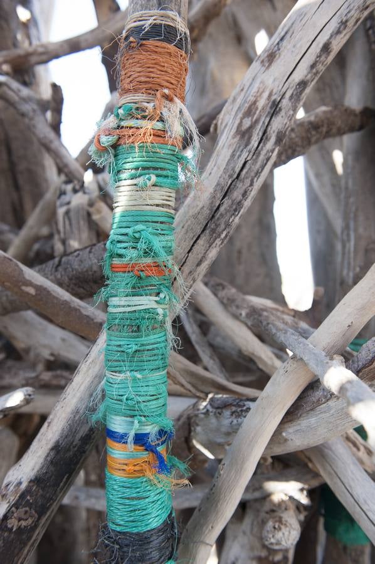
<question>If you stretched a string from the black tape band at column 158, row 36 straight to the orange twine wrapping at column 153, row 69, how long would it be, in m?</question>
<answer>0.030 m</answer>
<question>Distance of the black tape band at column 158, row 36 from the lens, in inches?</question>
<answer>24.0 in</answer>
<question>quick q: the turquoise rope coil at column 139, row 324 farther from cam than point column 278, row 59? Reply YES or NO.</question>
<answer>NO</answer>
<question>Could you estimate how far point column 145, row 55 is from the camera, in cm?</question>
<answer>60.5 cm</answer>
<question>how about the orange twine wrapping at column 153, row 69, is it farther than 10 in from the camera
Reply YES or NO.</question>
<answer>YES</answer>
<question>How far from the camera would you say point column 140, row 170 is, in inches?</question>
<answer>23.7 in</answer>
